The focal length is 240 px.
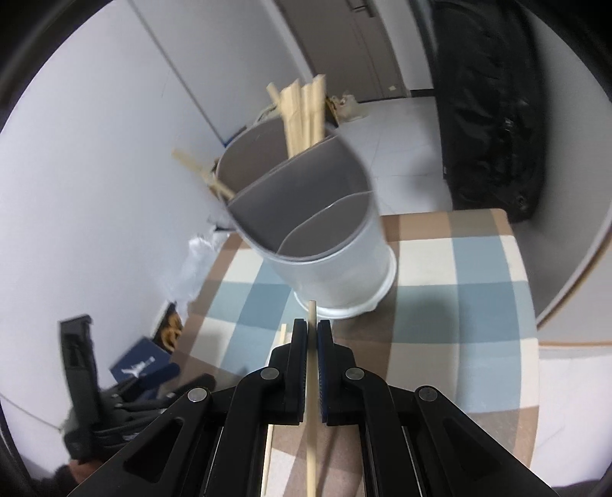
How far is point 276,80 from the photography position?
1.471m

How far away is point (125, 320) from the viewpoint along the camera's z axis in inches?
29.49

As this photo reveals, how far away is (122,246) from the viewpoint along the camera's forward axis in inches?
28.93

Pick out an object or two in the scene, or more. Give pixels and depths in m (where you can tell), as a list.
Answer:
- counter (478, 305): 0.181 m
- pale grey utensil holder (325, 245): 0.168 m
- chopstick (311, 401)

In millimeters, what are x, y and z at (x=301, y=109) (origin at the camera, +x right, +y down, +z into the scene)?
(-9, -130, 164)

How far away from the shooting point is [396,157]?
3.608ft

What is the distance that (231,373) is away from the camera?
9.45 inches

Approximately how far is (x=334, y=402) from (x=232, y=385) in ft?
0.684

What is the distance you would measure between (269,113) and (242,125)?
8.84 inches

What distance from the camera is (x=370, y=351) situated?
0.202 m

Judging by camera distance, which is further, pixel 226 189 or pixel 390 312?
pixel 390 312

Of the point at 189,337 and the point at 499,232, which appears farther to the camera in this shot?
the point at 189,337

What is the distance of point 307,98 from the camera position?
15.6 centimetres

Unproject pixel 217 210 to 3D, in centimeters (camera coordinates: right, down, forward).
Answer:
(-50.6, -29.3, 115.0)

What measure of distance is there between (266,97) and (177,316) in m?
1.592

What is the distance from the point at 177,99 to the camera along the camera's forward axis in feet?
2.716

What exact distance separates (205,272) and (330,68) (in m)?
2.194

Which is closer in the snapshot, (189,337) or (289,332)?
(289,332)
